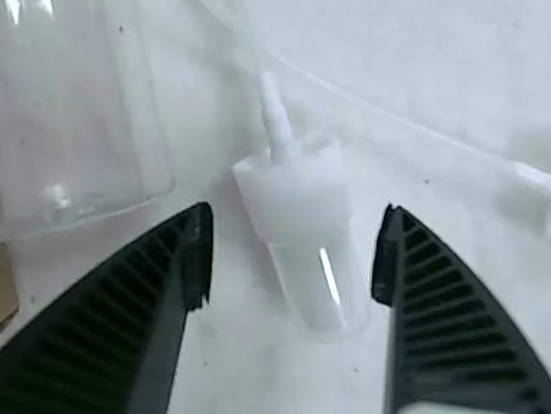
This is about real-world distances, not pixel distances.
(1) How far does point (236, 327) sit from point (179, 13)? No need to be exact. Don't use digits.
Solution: Eight centimetres.
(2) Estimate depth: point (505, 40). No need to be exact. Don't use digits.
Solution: Fifteen centimetres.
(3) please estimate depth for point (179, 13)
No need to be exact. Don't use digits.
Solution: Fifteen centimetres.
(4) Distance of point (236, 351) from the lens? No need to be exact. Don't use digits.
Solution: Sixteen centimetres.
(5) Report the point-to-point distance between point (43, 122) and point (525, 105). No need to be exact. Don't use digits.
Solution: Eleven centimetres.
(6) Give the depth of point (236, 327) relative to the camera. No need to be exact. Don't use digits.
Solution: Sixteen centimetres.
